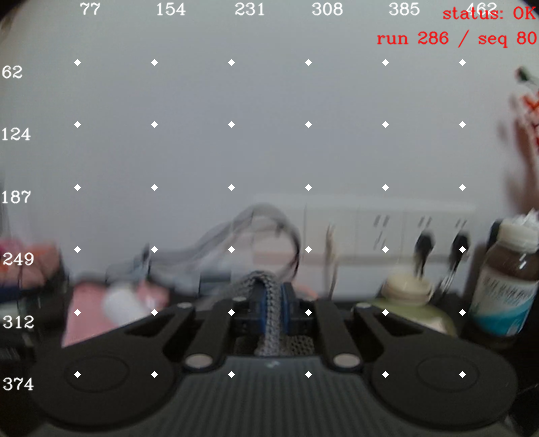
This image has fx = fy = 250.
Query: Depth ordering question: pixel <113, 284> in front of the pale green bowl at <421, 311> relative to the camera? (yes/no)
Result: no
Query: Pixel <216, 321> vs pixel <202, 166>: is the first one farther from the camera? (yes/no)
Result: no
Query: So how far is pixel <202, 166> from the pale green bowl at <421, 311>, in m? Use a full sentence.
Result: The distance of pixel <202, 166> from the pale green bowl at <421, 311> is about 0.394 meters.
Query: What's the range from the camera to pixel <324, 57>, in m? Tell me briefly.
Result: The camera depth at pixel <324, 57> is 0.327 meters.
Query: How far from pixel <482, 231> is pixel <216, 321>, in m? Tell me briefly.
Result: The distance separating pixel <216, 321> and pixel <482, 231> is roughly 0.504 meters.
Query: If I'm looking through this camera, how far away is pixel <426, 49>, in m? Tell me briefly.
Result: From the lens, pixel <426, 49> is about 0.296 meters away.
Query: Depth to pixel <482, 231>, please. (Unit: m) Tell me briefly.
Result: Looking through the camera, pixel <482, 231> is about 0.354 meters away.
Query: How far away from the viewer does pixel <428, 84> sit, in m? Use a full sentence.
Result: Seen from the camera, pixel <428, 84> lies at a depth of 0.316 meters.
